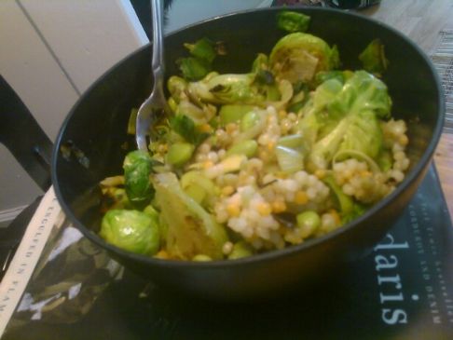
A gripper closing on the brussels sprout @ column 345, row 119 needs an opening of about 3.5 centimetres.
